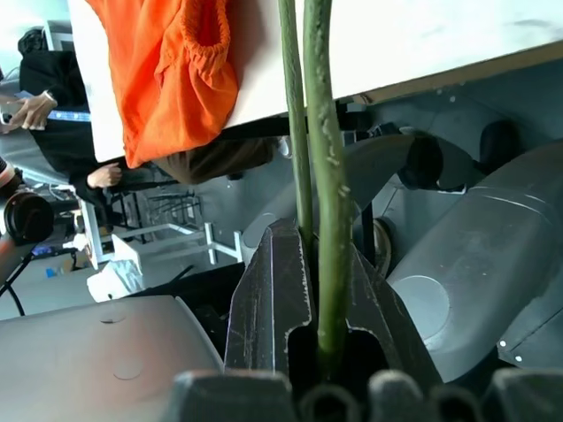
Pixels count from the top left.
[request] Looking at this photo, what's the depth of the spot at (319, 297)?
[reply] 7 centimetres
[request] closer one? the spot at (474, 52) / the spot at (269, 267)
[reply] The spot at (269, 267)
[request] How far off is the spot at (319, 297) from the spot at (208, 388)?
[reply] 3 centimetres
[request] How much farther from the camera is the spot at (401, 34) than the spot at (208, 388)?
[reply] 12 centimetres
[request] Say which is nearer to the lens: the spot at (210, 51) or the spot at (435, 145).
[reply] The spot at (210, 51)
